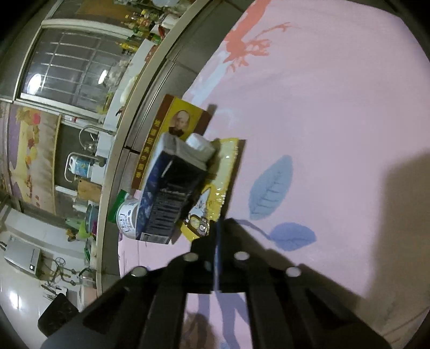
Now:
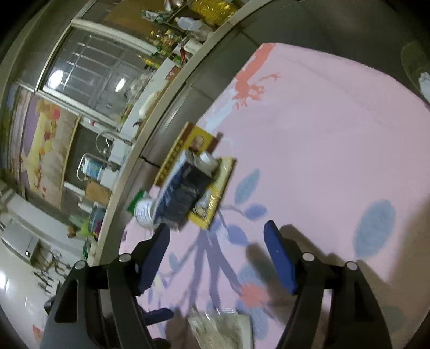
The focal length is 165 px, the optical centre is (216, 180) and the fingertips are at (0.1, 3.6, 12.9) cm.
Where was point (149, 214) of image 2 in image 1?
[131, 223]
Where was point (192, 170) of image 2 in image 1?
[174, 165]
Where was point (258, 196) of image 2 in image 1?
[292, 208]
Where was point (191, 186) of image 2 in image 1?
[177, 188]
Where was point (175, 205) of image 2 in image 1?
[159, 215]
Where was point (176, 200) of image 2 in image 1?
[158, 208]
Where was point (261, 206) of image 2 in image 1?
[303, 228]
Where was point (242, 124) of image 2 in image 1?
[243, 88]
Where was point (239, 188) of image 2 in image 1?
[256, 190]
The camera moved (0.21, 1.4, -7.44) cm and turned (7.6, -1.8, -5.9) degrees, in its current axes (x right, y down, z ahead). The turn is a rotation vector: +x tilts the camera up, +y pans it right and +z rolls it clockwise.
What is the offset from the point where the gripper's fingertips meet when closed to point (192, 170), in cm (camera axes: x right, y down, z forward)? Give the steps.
Same point in image 1: (174, 165)
Lens distortion: small
Corrected for the turn = (174, 165) rotated by (-7.6, 1.8, 5.9) degrees = (180, 183)
Parallax in y = 183 - 170 = 13 px
Pixels from centre = 183 - 180 = 3 px
Depth = (focal length × move down - pixels from centre × move ahead) / parallax = (165 × 1.4 - 3 × (-7.44)) / 13 = (231 - (-22.32)) / 13 = 253.32 / 13 = 19.5 cm
Right of the camera = (x - centre x) × depth / focal length = (192 - 216) × 19.5 / 165 = -2.8 cm
Down from the camera = (y - centre y) × depth / focal length = (170 - 180) × 19.5 / 165 = -1.2 cm
Offset = (right, down, depth) - fingertips = (-2.8, -1.2, 19.5) - (0.1, 3.6, 12.9) = (-2.9, -4.8, 6.6) cm
Would the fingertips close on that exact spot? no
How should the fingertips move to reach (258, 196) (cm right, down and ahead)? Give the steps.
Same point in image 1: (292, 208)
Lens distortion: small
Corrected for the turn = (292, 208) rotated by (-7.6, 1.8, 5.9) degrees = (297, 240)
Parallax in y = 240 - 196 = 44 px
Pixels from centre = 240 - 180 = 60 px
Depth = (focal length × move down - pixels from centre × move ahead) / parallax = (165 × 1.4 - 60 × (-7.44)) / 44 = (231 - (-446.4)) / 44 = 677.4 / 44 = 15.4 cm
Right of the camera = (x - centre x) × depth / focal length = (258 - 216) × 15.4 / 165 = 3.9 cm
Down from the camera = (y - centre y) × depth / focal length = (196 - 180) × 15.4 / 165 = 1.5 cm
Offset = (right, down, depth) - fingertips = (3.9, 1.5, 15.4) - (0.1, 3.6, 12.9) = (3.8, -2.1, 2.5) cm
Would the fingertips close on that exact spot? no
